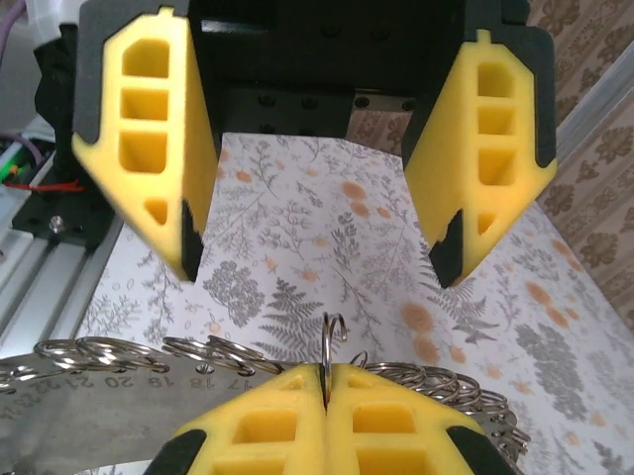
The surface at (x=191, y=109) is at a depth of 99 mm.
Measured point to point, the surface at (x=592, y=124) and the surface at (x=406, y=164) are 794 mm apart.
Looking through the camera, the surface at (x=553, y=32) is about 646 mm away.
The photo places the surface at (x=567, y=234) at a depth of 753 mm.
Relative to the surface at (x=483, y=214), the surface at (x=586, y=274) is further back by 551 mm.
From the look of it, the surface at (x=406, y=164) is 146 mm from the camera.
